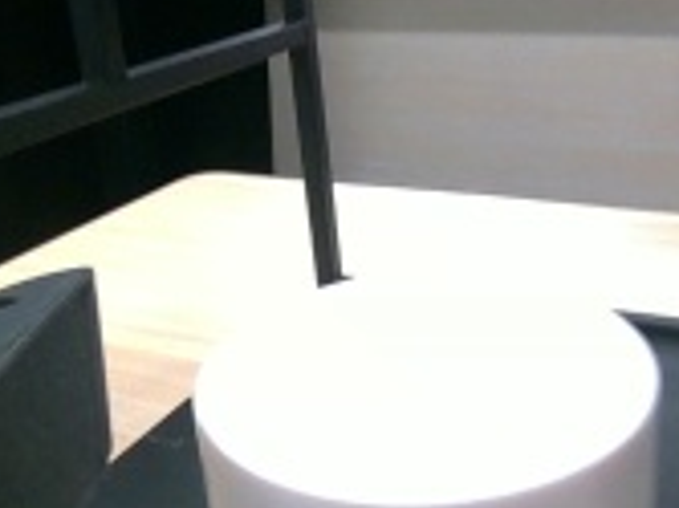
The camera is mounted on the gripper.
The spot at (237, 213) — depth?
A: 4.4 ft B: 0.5 ft C: 1.1 ft D: 2.2 ft
Answer: D
How far is the spot at (567, 62) away from the spot at (428, 22)?
A: 0.4 ft B: 0.9 ft C: 0.2 ft D: 0.1 ft
Answer: B
Report the point-to-point distance between the spot at (571, 75) and the spot at (518, 128).
A: 0.2 ft B: 0.3 ft C: 0.7 ft D: 0.5 ft
Answer: D
Need depth of the spot at (339, 119) from the camera.
A: 5.9 ft B: 28.3 ft C: 12.9 ft D: 62.0 ft
Answer: A
Could you estimate how far the spot at (567, 62) is from the camera?
A: 21.8 ft B: 10.5 ft C: 5.1 ft D: 2.4 ft
Answer: C
How far into the scene is the spot at (518, 128), counting from the camera?
A: 5.3 ft B: 3.6 ft
Answer: A
Can you tell how far the spot at (428, 22) is from the camera?
A: 3.3 ft B: 5.4 ft
Answer: B
